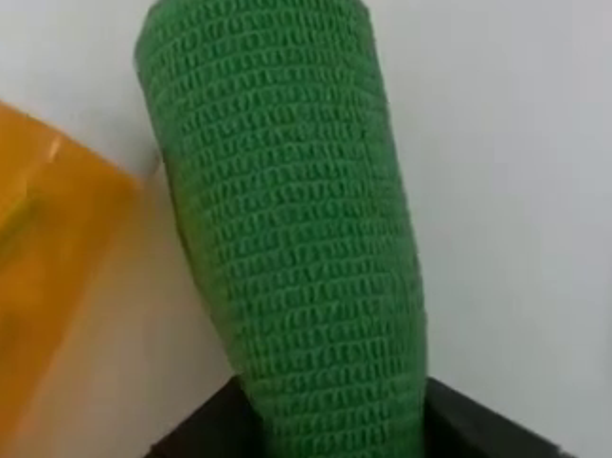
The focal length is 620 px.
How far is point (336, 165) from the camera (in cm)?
8.4
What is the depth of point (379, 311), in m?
0.084
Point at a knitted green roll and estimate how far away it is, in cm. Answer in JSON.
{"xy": [258, 63], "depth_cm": 8.3}
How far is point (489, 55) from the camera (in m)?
0.135
